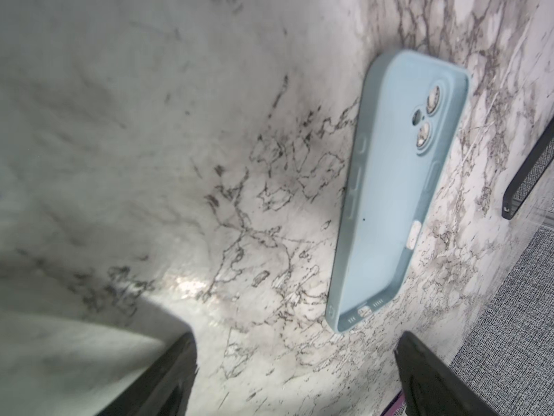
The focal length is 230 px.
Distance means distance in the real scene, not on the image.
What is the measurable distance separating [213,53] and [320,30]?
0.126 ft

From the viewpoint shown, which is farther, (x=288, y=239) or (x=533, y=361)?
(x=533, y=361)

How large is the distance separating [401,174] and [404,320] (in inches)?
7.31

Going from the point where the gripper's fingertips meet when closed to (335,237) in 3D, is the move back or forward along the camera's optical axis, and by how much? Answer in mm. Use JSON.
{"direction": "forward", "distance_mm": 32}

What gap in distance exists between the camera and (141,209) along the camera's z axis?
0.071 meters

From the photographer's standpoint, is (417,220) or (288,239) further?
(417,220)

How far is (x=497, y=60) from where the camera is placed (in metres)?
0.150

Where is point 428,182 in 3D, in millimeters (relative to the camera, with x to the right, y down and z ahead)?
(103, -16, 150)

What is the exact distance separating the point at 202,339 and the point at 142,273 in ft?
0.137

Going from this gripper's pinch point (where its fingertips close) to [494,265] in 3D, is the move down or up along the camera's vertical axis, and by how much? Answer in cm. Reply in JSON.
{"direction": "down", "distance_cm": 5.4}

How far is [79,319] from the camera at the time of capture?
0.073 metres

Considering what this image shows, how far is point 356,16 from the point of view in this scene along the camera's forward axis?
0.084 metres

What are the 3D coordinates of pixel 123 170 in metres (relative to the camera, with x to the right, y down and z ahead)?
(-0.041, -0.009, 0.066)

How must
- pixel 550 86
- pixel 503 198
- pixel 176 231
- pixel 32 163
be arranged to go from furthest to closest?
pixel 503 198 → pixel 550 86 → pixel 176 231 → pixel 32 163

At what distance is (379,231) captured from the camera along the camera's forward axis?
5.66 inches

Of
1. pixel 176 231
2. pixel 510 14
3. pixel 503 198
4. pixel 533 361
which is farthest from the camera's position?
pixel 533 361

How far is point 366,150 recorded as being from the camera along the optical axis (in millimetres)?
102

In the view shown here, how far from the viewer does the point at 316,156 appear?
0.321ft

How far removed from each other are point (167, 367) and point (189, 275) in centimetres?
3.0

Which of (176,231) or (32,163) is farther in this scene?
(176,231)

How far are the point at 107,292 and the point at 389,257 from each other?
16.2cm

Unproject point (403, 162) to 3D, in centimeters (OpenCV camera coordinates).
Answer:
(7.3, -2.4, 12.9)

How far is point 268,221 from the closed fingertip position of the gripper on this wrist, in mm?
49

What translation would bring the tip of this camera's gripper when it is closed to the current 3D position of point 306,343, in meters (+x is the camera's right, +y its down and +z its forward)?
(0.013, 0.030, 0.056)

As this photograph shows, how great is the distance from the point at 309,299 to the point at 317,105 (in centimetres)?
9.6

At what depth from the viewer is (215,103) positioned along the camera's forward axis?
0.071 metres

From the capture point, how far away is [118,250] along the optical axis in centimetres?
7.2
